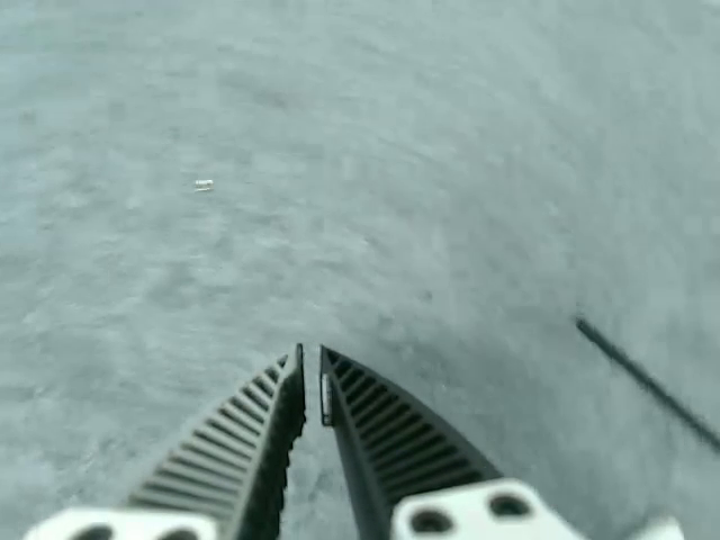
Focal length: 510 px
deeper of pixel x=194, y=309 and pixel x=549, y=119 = Pixel x=549, y=119
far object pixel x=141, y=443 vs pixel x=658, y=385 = Pixel x=658, y=385
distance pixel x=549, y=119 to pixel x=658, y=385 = 0.13 meters
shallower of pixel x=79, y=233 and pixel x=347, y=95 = Pixel x=79, y=233
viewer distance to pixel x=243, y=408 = 0.10 meters
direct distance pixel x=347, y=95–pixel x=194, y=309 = 0.12 meters
